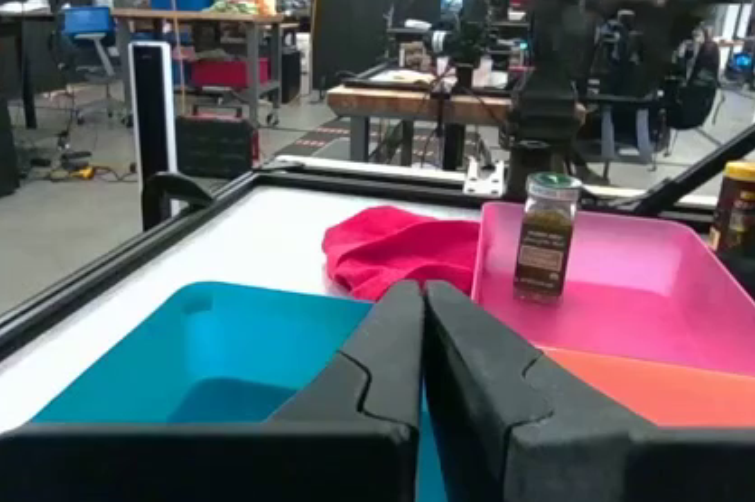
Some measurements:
how far forward must the claw go to be level with the green-lidded spice jar
In inches, please.
14.2

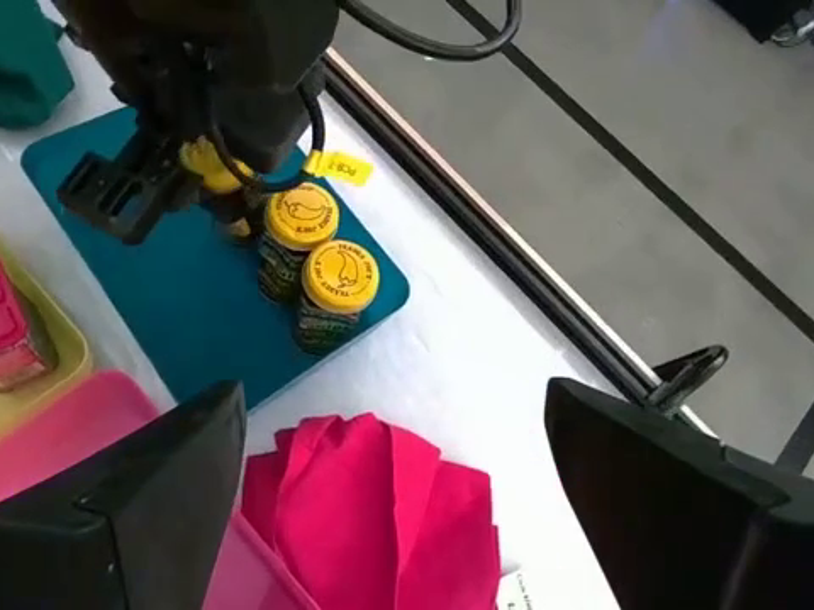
how far forward must the claw go to be level with the pink cloth seen at <373, 483>
In inches, please.
8.8

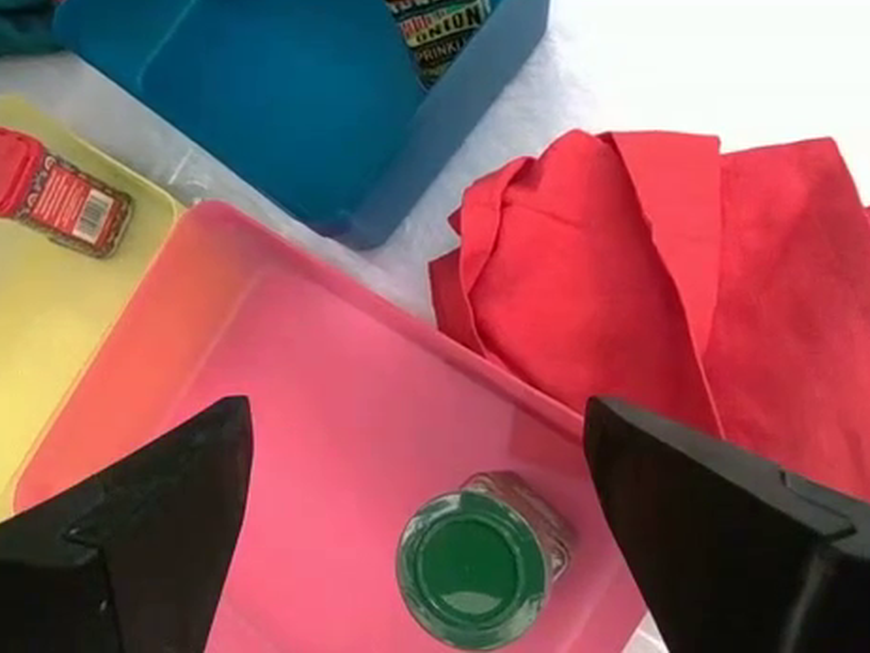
how far forward must the claw go to be level with the green-lidded jar
In inches, please.
1.8

